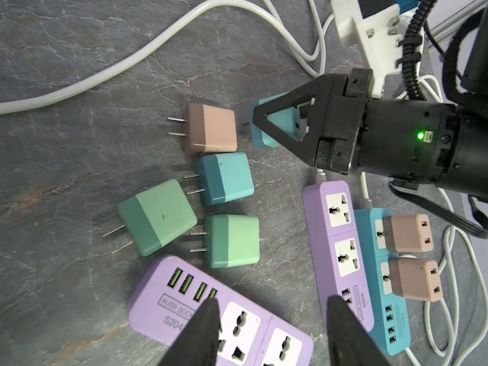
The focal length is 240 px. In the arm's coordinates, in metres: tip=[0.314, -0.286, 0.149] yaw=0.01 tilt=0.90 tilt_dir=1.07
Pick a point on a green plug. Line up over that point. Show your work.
Green plug: pixel (157, 217)
Spot straight below the gripper: (193, 285)
Offset right in the picture ~ -0.030 m
Offset up in the picture ~ 0.045 m
Picture right, in the arm's axes = (cos(yaw), sin(yaw)) = (cos(0.01), sin(0.01)) = (1.000, 0.010)
Picture up, in the arm's axes = (-sin(yaw), cos(yaw)) = (-0.010, 1.000)
Move = offset right * picture right + offset up * picture up = -0.030 * (1.000, 0.010) + 0.045 * (-0.010, 1.000) = (-0.030, 0.045) m
Target = tip + move = (0.314, -0.286) + (-0.030, 0.045) = (0.284, -0.241) m
Length of the move = sqrt((-0.030)**2 + 0.045**2) = 0.054 m
Lined up to begin with (within 0.02 m)? 0.054 >= 0.02, so no
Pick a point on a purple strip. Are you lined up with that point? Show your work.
Purple strip: pixel (164, 298)
Spot straight below the gripper: (193, 285)
Offset right in the picture ~ -0.019 m
Offset up in the picture ~ -0.008 m
Picture right, in the arm's axes = (cos(yaw), sin(yaw)) = (cos(0.01), sin(0.01)) = (1.000, 0.010)
Picture up, in the arm's axes = (-sin(yaw), cos(yaw)) = (-0.010, 1.000)
Move = offset right * picture right + offset up * picture up = -0.019 * (1.000, 0.010) + (-0.008) * (-0.010, 1.000) = (-0.019, -0.008) m
Target = tip + move = (0.314, -0.286) + (-0.019, -0.008) = (0.295, -0.294) m
Length of the move = sqrt((-0.019)**2 + (-0.008)**2) = 0.021 m
Lined up (within 0.02 m)? 0.021 >= 0.02, so no
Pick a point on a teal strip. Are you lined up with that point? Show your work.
Teal strip: pixel (398, 330)
Spot straight below the gripper: (193, 285)
Offset right in the picture ~ 0.248 m
Offset up in the picture ~ -0.065 m
Picture right, in the arm's axes = (cos(yaw), sin(yaw)) = (cos(0.01), sin(0.01)) = (1.000, 0.010)
Picture up, in the arm's axes = (-sin(yaw), cos(yaw)) = (-0.010, 1.000)
Move = offset right * picture right + offset up * picture up = 0.248 * (1.000, 0.010) + (-0.065) * (-0.010, 1.000) = (0.249, -0.063) m
Target = tip + move = (0.314, -0.286) + (0.249, -0.063) = (0.563, -0.349) m
Length of the move = sqrt(0.249**2 + (-0.063)**2) = 0.257 m
Lined up (within 0.02 m)? 0.257 >= 0.02, so no
